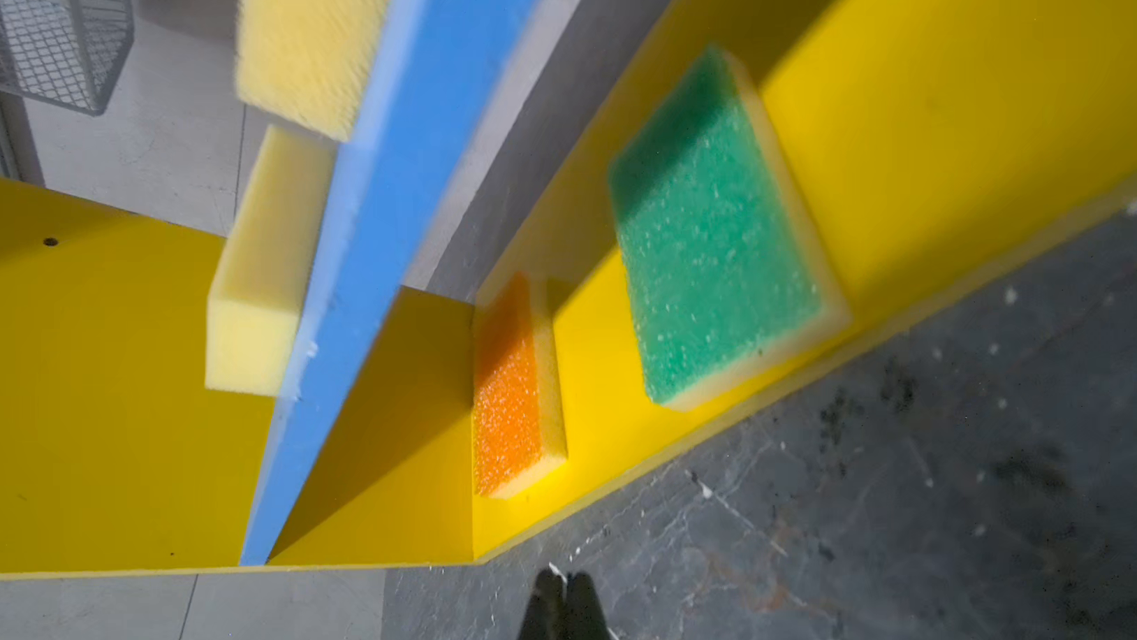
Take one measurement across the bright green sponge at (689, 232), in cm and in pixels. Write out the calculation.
Real size ≈ 6.8 cm
Edges: (623, 261), (793, 188)
Size in pixels = √((793 - 623)² + (261 - 188)²) = 185 px
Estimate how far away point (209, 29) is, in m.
0.394
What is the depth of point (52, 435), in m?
0.232
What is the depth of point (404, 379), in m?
0.345
